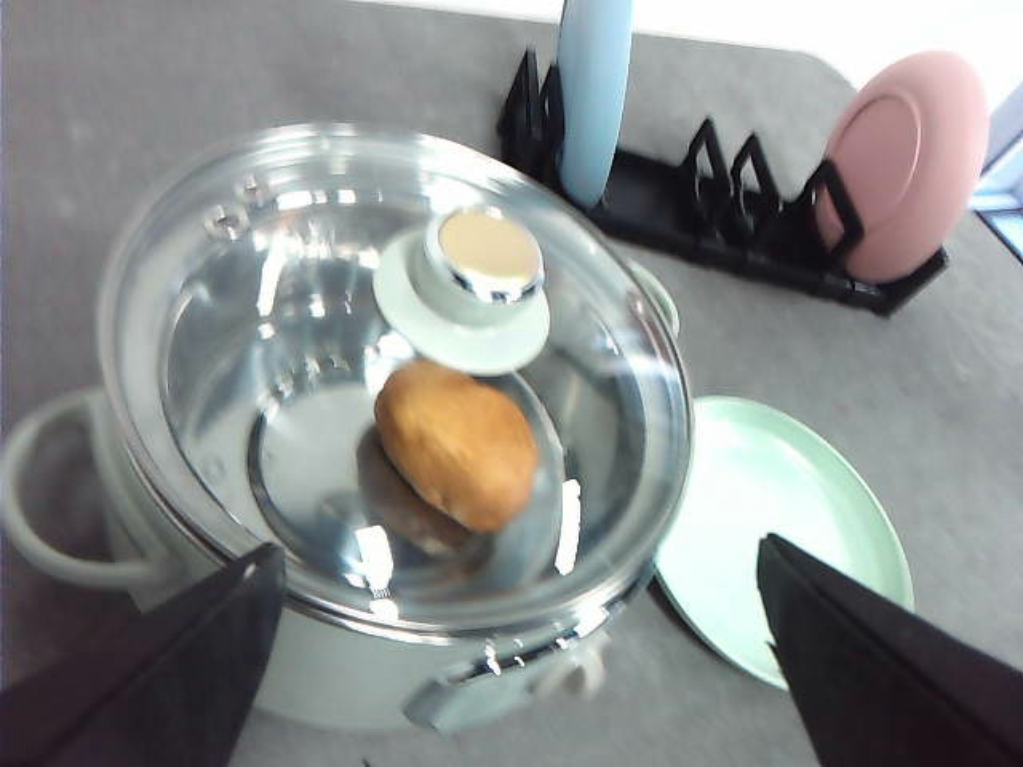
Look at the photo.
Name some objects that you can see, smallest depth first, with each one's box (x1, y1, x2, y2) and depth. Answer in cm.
brown bread roll: [376, 360, 537, 532], 33.0 cm
glass pot lid: [99, 125, 691, 634], 34.0 cm
light green plate: [657, 396, 913, 687], 53.5 cm
black dish rack: [497, 50, 948, 316], 66.5 cm

